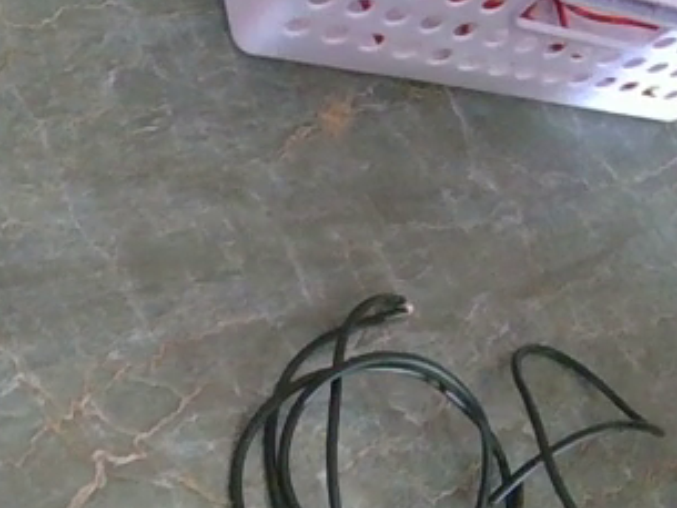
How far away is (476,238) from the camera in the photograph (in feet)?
1.08

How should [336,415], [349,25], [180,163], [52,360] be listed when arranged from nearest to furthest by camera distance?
1. [52,360]
2. [336,415]
3. [180,163]
4. [349,25]

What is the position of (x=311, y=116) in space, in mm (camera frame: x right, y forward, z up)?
(-9, 311, 47)

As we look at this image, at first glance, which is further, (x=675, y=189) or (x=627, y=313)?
(x=675, y=189)

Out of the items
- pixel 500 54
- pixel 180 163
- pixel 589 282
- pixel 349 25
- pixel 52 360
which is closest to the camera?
pixel 52 360

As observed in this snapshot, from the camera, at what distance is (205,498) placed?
23.1 cm

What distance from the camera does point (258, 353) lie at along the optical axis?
0.26 meters

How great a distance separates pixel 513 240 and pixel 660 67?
3.87 inches

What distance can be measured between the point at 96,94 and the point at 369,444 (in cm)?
13.6

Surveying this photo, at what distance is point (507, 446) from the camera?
0.29 m

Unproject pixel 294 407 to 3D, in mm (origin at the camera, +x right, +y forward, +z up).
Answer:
(-13, 252, -45)

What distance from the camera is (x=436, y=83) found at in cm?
35.3

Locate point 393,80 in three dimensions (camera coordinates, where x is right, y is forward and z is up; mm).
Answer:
(21, 341, 65)

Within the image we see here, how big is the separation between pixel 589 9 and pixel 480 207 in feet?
0.26

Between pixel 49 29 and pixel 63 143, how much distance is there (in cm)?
3.9

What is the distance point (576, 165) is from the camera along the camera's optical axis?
14.97 inches

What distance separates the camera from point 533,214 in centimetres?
35.2

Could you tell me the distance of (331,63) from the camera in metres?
0.32

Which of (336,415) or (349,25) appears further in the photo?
(349,25)

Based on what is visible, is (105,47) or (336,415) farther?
(105,47)

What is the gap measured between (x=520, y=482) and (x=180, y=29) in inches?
7.35

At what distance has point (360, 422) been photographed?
0.27 meters

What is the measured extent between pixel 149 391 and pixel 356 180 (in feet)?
0.37
